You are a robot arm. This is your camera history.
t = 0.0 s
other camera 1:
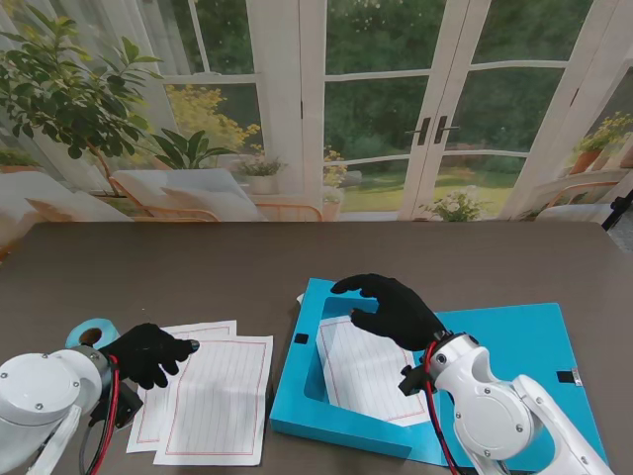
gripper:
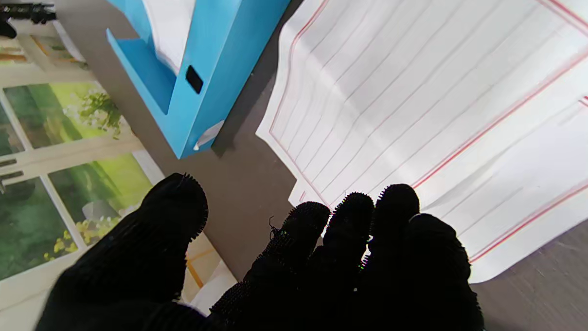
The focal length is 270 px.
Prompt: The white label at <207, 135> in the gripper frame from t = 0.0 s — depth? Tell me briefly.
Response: Close to 381 mm.

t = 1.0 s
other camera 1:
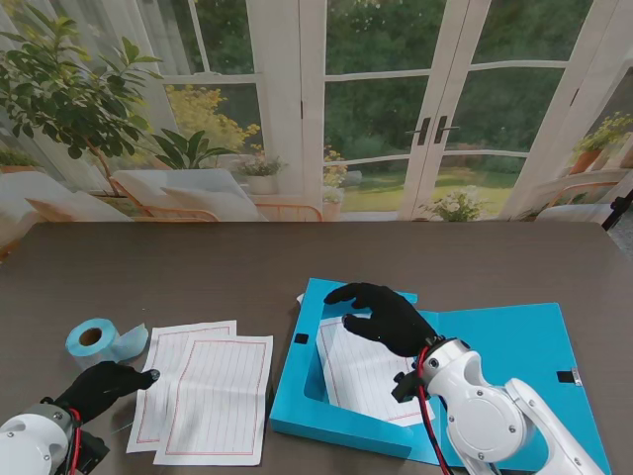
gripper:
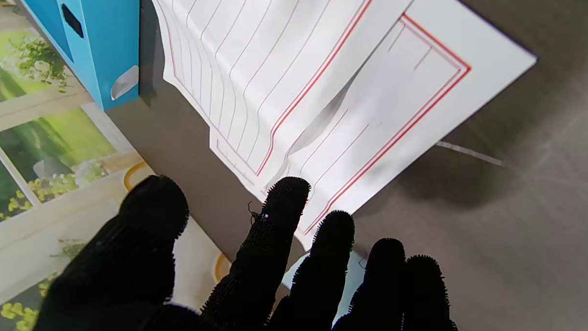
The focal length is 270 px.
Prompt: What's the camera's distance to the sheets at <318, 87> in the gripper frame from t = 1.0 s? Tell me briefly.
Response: 178 mm, roughly.

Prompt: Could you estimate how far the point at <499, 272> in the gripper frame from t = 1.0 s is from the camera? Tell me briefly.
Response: About 163 mm.

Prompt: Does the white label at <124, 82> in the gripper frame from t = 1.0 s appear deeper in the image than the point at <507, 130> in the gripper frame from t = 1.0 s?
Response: Yes

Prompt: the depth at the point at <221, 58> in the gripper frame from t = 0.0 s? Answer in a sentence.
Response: The camera is 256 mm from the point at <221, 58> in the gripper frame from t = 0.0 s.

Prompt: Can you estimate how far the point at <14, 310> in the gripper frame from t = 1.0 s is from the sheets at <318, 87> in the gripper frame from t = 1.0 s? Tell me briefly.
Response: Just about 560 mm.

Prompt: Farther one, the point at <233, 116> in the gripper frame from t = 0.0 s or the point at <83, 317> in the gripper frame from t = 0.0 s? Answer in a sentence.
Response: The point at <233, 116> in the gripper frame from t = 0.0 s is further away.

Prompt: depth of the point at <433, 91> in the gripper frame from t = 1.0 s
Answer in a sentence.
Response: That's 135 mm.

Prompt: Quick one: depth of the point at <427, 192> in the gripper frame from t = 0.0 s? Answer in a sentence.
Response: It's 219 mm away.

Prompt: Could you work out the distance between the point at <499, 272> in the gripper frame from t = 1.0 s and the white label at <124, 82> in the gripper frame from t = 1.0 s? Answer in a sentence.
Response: They're about 441 mm apart.

